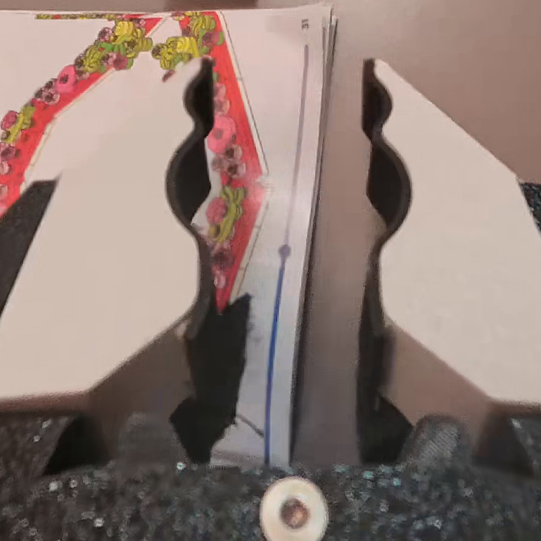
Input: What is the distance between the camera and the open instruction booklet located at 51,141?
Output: Around 17.5 cm.
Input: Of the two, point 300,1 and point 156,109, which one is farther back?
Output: Point 300,1.
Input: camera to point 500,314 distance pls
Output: Around 7.5 cm.
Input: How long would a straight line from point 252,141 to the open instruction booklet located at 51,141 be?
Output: Around 6.5 cm.
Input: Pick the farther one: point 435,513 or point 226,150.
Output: Point 226,150.
